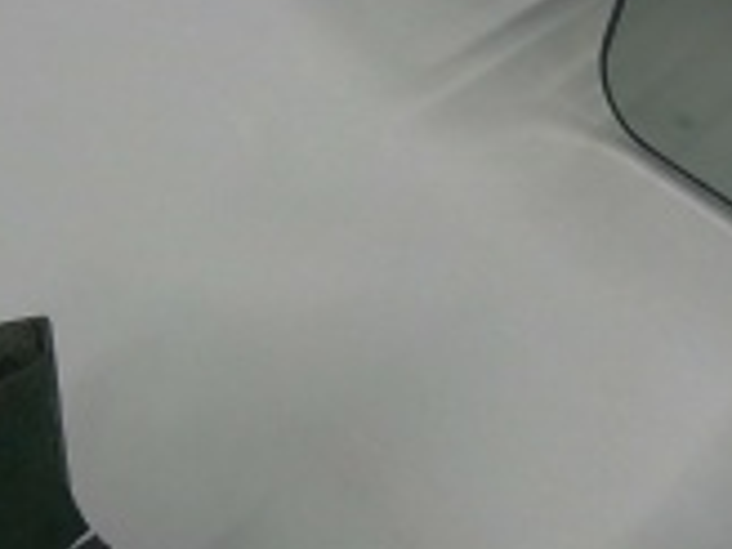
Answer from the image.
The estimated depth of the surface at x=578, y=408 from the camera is 13 cm.
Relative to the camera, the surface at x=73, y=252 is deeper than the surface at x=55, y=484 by 5 cm.
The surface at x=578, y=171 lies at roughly 17 cm from the camera.
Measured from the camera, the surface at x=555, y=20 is 19 cm away.
